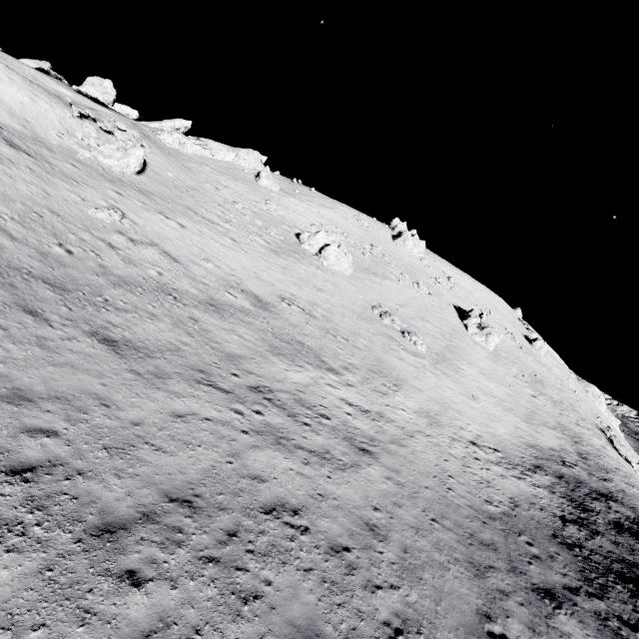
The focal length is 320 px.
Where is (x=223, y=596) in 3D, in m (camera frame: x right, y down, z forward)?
(-1.98, 5.70, 6.57)

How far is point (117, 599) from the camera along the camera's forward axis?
5691 mm

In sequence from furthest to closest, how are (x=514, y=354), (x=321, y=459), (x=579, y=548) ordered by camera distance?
(x=514, y=354)
(x=579, y=548)
(x=321, y=459)

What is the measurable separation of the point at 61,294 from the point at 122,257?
17.3 feet

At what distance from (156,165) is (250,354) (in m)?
27.1

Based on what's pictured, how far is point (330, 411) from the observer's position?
51.6 ft

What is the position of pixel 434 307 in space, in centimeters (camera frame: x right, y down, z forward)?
(1616, -175, 4478)

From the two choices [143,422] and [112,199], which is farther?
[112,199]

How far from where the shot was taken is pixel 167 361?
12.5m

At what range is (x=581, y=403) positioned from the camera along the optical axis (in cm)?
5088

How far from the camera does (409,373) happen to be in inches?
1006

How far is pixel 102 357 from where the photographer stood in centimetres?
1083

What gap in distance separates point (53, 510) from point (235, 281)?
1720 cm

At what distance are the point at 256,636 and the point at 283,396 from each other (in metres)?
8.86

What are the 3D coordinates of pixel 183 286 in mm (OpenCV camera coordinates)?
(-7745, -1901, 18156)

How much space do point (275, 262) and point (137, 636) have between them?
2606 cm

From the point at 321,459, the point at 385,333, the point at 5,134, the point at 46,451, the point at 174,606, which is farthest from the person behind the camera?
the point at 385,333

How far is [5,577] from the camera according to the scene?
5227 millimetres

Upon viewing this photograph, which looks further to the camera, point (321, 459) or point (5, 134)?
point (5, 134)

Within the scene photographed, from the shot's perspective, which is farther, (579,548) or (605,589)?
(579,548)

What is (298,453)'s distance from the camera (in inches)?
468

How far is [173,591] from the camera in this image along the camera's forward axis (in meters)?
6.21

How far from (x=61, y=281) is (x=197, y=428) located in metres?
8.68
